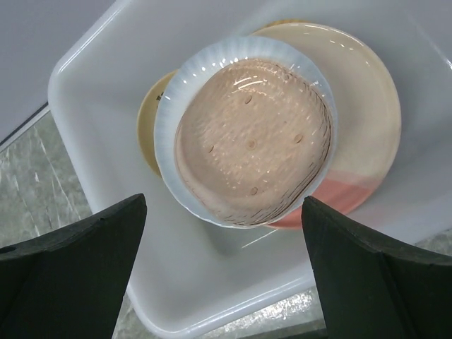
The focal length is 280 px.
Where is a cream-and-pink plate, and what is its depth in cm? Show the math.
Pixel: (367, 106)
Endpoints: (310, 23), (373, 191)
Apparent span = √((373 - 310)² + (191 - 23)²) = 179 px
Physical span ≈ 17.5 cm
Depth = focal length · physical span / apparent span = 280 · 17.5 / 179 = 27.4 cm
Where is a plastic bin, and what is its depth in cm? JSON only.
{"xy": [92, 78], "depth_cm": 31.6}
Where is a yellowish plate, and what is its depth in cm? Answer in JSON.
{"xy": [148, 119], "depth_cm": 33.5}
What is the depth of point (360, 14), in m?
0.297
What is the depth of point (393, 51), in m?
0.286
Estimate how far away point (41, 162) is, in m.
0.495
